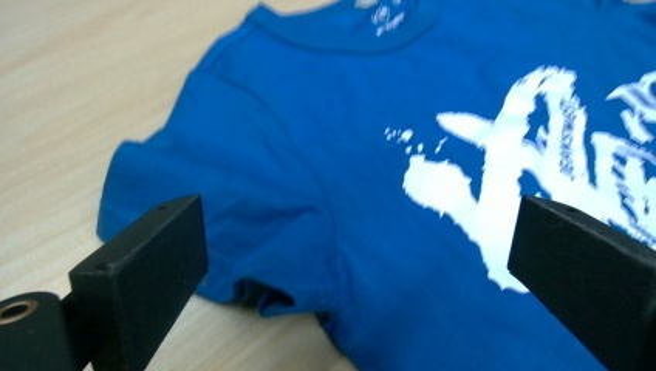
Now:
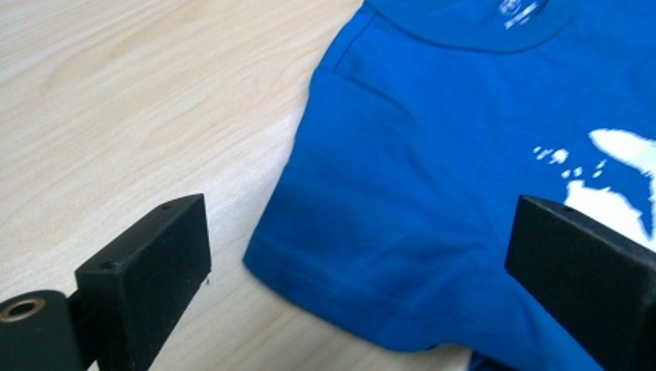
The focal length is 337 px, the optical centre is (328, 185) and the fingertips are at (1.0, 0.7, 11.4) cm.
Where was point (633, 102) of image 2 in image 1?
[480, 90]
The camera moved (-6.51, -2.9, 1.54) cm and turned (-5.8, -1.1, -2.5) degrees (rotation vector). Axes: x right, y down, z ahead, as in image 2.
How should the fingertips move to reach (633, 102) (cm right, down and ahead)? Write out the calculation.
In image 1: (480, 90)
Lens distortion: small
With the camera's turn undone = (480, 90) rotated by (5.8, 1.1, 2.5) degrees = (498, 58)
Parallax in x = 498 - 633 = -135 px
Pixels from centre = 498 - 328 = 170 px
Depth = (focal length * move right - pixels from centre * move ahead) / parallax = (337 * (-6.51) - 170 * 1.54) / (-135) = (-2193.87 - 261.8) / (-135) = -2455.67 / (-135) = 18.2 cm
Right of the camera ~ 16.7 cm
Down from the camera ~ -4.5 cm
From the fingertips = (right, down, depth) - fingertips = (16.7, -4.5, 18.2) - (1.0, 0.7, 11.4) = (15.7, -5.2, 6.8) cm
Would closing now pinch that exact spot? no
